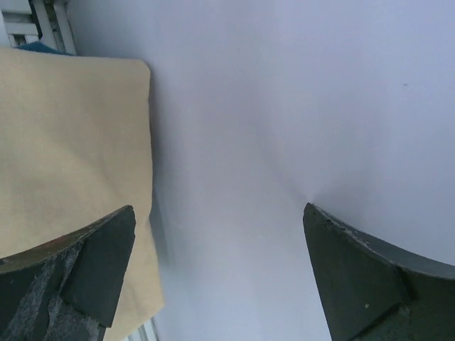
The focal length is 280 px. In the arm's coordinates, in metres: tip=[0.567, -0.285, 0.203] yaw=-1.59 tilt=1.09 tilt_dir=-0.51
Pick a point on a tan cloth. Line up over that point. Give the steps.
Tan cloth: at (76, 153)
Where the gripper would land: (136, 199)
Offset right in the picture ≈ -0.047 m
Offset up in the picture ≈ 0.033 m
Picture right, in the arm's axes = (cos(yaw), sin(yaw)) = (cos(-1.59), sin(-1.59)) = (-0.019, -1.000)
Picture up, in the arm's axes = (-sin(yaw), cos(yaw)) = (1.000, -0.019)
Move = offset right × picture right + offset up × picture up = -0.047 × (-0.019, -1.000) + 0.033 × (1.000, -0.019) = (0.034, 0.046) m
Goal = tip + move = (0.567, -0.285) + (0.034, 0.046) = (0.601, -0.239) m
Length of the move = √(0.034² + 0.046²) = 0.057 m
Lined up before moving (within 0.02 m)? 0.057 ≥ 0.02, so no
